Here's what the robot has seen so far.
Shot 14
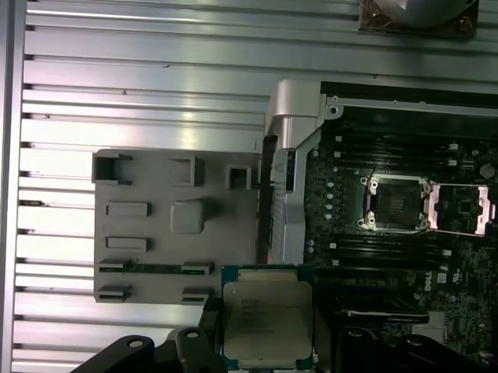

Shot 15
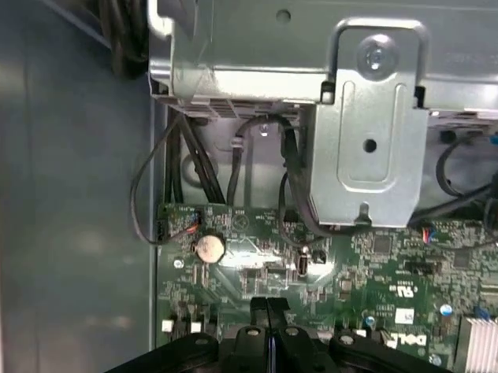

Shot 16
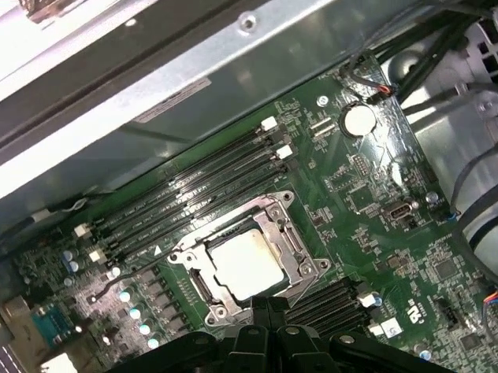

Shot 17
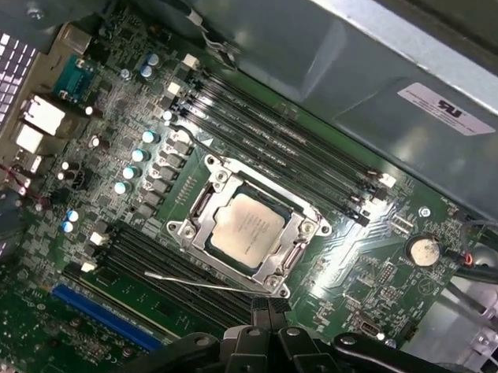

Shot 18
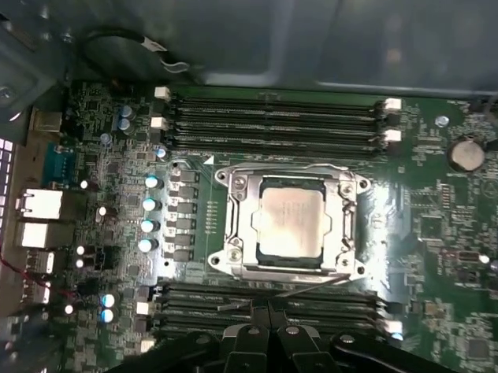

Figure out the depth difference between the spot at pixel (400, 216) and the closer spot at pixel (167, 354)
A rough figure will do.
About 11 cm.
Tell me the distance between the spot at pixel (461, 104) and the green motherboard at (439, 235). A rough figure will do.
About 9 cm.
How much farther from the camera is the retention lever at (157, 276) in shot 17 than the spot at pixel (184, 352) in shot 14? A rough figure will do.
13 cm.
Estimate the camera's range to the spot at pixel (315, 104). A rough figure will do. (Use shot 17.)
About 19 cm.
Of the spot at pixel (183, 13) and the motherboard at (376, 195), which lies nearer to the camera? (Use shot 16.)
The spot at pixel (183, 13).
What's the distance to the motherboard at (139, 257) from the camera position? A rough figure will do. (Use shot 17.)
About 23 cm.
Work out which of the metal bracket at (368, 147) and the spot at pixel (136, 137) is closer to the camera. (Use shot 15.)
The metal bracket at (368, 147).
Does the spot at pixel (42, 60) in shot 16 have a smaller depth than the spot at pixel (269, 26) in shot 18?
Nope.
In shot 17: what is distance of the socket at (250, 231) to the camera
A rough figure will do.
About 22 cm.
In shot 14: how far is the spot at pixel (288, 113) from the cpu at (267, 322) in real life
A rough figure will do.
About 17 cm.
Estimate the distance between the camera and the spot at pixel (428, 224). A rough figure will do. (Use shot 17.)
About 22 cm.
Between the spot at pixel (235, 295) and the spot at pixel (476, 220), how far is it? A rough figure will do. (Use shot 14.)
About 36 cm.
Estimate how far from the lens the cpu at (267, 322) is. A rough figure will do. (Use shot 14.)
About 15 cm.
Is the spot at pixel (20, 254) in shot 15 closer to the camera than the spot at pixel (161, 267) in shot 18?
Yep.
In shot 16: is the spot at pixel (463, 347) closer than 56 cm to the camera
Yep.
